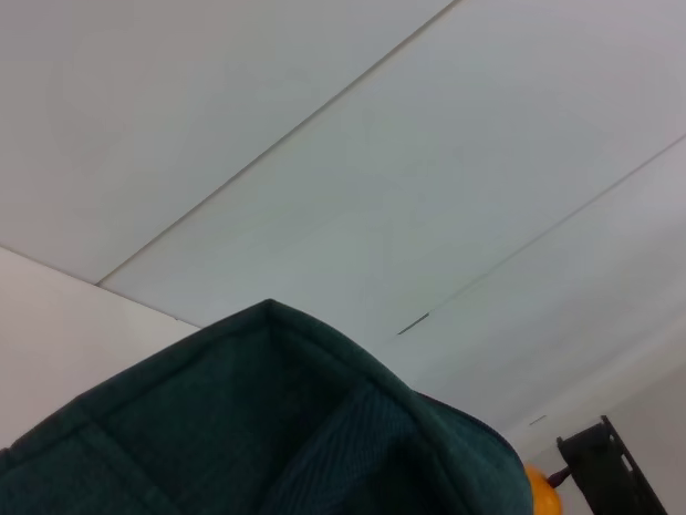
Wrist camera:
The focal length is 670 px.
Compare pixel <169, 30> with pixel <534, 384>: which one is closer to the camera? Pixel <169, 30>.
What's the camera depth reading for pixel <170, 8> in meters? 0.356 m.
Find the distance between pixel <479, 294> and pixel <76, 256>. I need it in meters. 0.486 m.
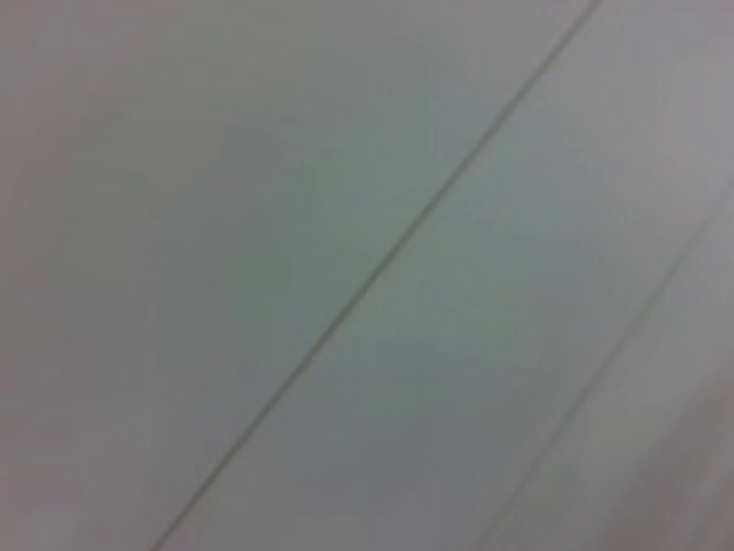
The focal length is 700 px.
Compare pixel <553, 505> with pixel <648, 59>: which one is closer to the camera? Pixel <648, 59>.
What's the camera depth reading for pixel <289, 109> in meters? 0.453 m.
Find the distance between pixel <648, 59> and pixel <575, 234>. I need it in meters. 0.173 m.
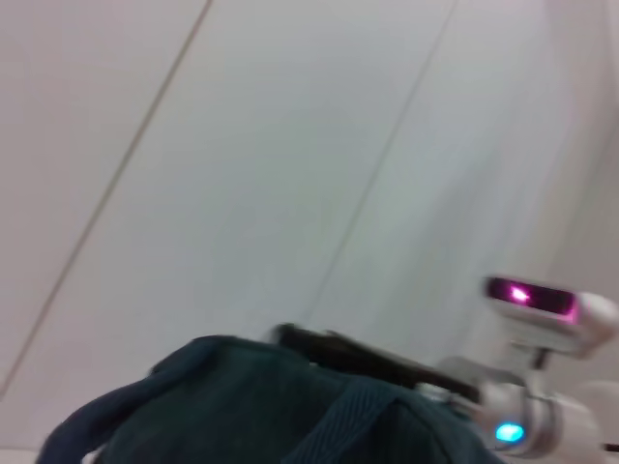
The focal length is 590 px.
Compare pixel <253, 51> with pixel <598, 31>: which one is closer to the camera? Pixel <253, 51>.
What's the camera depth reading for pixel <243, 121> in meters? 0.599 m.
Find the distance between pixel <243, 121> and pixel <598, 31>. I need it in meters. 1.041 m.
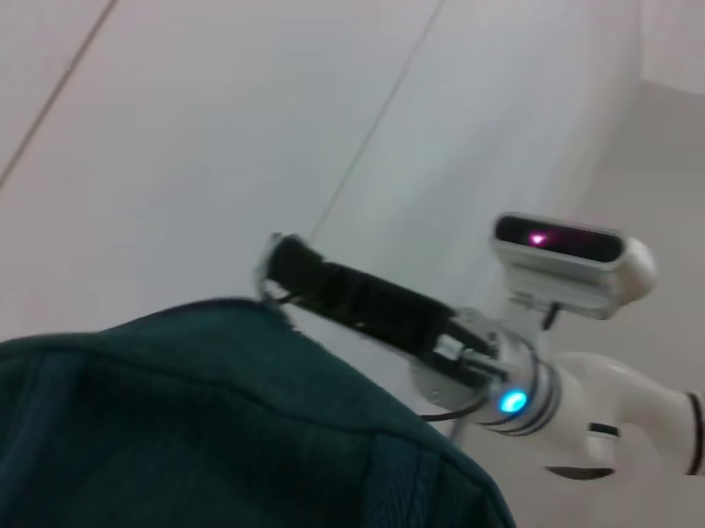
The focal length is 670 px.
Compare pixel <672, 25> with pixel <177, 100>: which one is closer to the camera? Pixel <177, 100>.
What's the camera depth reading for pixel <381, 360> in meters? 1.117 m.
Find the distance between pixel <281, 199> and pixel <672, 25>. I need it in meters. 1.211 m.
